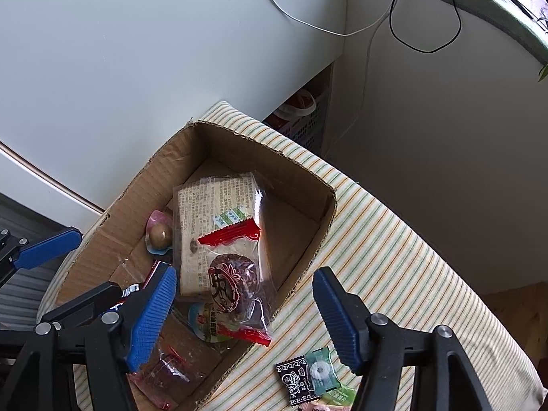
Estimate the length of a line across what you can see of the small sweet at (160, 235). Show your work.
Actual size ≈ 2.8 cm
Opposite edges: (160, 223), (160, 250)
Size in the image = 250 − 223 = 27 px
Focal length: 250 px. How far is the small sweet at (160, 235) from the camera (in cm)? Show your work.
Depth = focal length × actual size ÷ size in the image = 250 × 2.8 ÷ 27 = 25.9 cm
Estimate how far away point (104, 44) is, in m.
0.167
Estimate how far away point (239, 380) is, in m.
0.192
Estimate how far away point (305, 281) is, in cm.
21.7
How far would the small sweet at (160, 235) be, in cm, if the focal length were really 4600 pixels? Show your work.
Depth = focal length × actual size ÷ size in the image = 4600 × 2.8 ÷ 27 = 477.0 cm
